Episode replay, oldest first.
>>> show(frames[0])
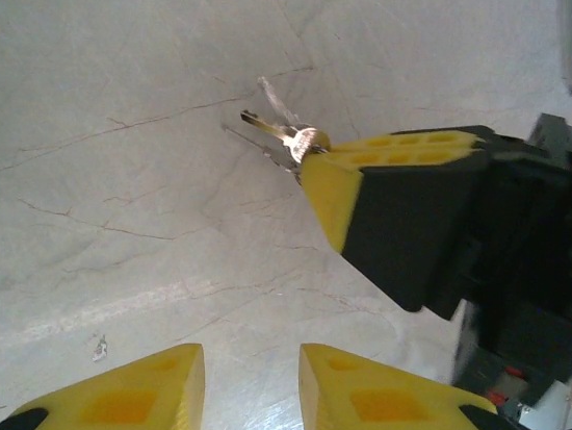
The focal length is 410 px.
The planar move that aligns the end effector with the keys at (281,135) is 0.5 inches right and 0.9 inches up.
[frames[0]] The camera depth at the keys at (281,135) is 6.9 inches.
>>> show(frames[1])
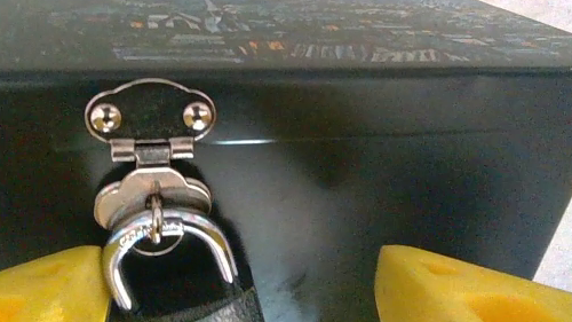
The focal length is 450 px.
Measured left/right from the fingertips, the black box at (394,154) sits 1.3 inches right.
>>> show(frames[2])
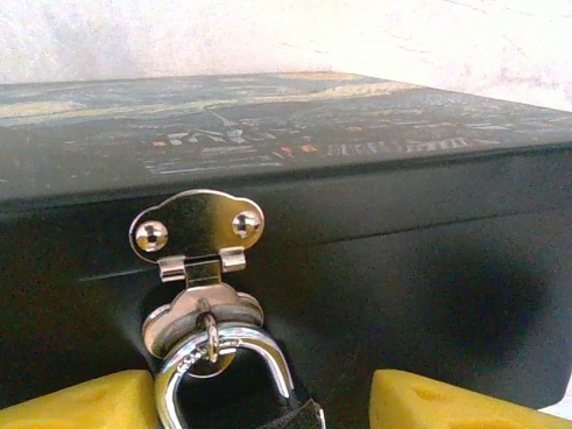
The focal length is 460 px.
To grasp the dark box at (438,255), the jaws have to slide right.
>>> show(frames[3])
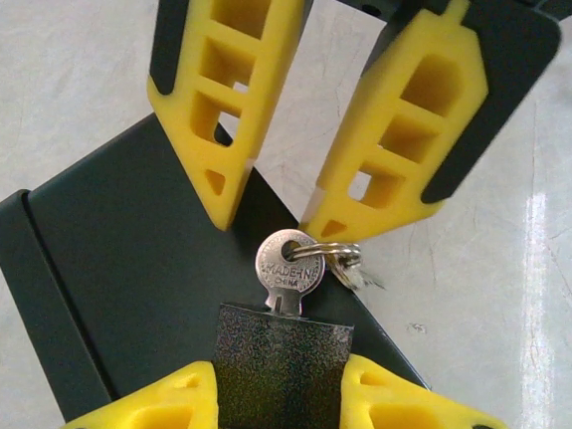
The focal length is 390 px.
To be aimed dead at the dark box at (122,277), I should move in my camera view up.
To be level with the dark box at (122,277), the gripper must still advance 1.3 inches.
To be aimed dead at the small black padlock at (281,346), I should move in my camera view up.
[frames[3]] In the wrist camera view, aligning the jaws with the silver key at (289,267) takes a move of 0.1 inches right and 1.0 inches up.
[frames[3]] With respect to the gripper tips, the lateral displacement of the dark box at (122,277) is 1.8 inches left.
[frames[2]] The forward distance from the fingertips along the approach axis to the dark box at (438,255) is 0.8 inches.
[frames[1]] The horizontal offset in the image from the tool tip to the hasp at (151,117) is 0.7 inches left.
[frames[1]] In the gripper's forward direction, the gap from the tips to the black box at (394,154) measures 0.7 inches.
